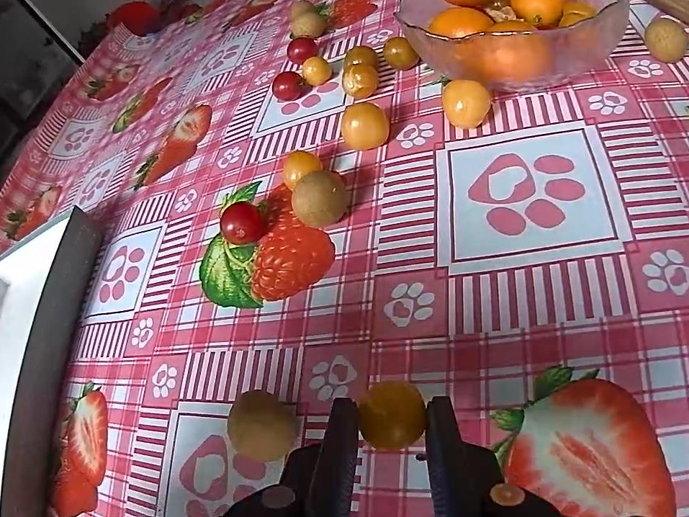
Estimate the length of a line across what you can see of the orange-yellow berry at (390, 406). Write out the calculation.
Actual size ≈ 2.0 cm
Edge pixels: (387, 381), (397, 450)
Size in the image = √((397 - 387)² + (450 - 381)²) = 70 px
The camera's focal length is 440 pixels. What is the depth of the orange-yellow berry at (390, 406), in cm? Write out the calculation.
Depth = focal length × actual size / size in the image = 440 × 2.0 / 70 = 12.6 cm
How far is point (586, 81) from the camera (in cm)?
18.9
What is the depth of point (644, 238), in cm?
14.3
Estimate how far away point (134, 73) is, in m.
0.506
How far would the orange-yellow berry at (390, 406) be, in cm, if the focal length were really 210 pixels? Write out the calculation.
Depth = focal length × actual size / size in the image = 210 × 2.0 / 70 = 6.0 cm
